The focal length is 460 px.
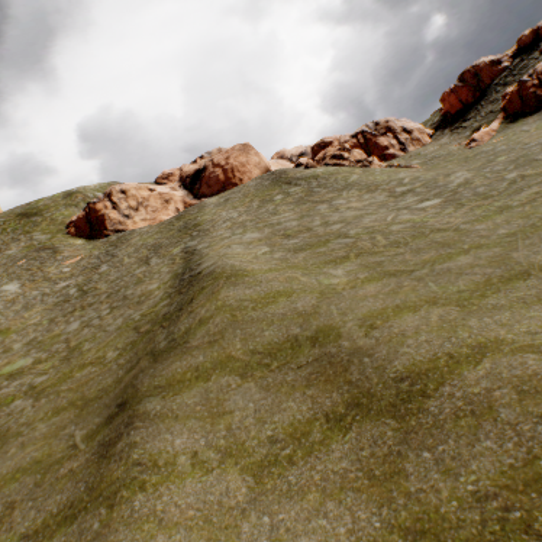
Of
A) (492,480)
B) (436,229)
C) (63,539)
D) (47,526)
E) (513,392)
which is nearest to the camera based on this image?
(492,480)

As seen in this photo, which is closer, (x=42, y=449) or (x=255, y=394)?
(x=255, y=394)

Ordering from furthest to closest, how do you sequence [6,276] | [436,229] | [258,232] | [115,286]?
[6,276], [115,286], [258,232], [436,229]

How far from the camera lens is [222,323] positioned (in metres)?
15.6

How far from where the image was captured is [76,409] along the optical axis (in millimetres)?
16167

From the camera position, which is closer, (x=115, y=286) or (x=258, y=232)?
(x=258, y=232)

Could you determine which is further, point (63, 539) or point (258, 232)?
point (258, 232)

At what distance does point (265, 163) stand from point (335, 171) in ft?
54.9

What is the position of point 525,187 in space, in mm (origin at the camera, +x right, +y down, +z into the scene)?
(11183, -3751, 20643)

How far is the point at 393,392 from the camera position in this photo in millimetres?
10184

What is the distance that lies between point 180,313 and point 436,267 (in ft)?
32.2

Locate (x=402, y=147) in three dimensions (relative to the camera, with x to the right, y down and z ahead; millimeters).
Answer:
(13222, -12682, 46535)

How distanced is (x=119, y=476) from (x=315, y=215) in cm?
2038

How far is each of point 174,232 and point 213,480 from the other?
3038 cm

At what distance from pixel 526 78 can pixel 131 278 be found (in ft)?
111

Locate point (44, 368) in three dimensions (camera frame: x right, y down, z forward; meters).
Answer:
(-10.64, 4.50, 21.81)

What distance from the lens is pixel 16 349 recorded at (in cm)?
2580

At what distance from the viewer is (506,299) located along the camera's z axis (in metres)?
12.1

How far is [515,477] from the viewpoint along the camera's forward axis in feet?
24.2

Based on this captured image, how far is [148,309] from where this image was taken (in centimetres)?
2332

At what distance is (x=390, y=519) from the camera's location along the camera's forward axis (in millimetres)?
7750

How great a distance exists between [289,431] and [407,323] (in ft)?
13.7

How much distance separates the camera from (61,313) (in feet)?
96.9
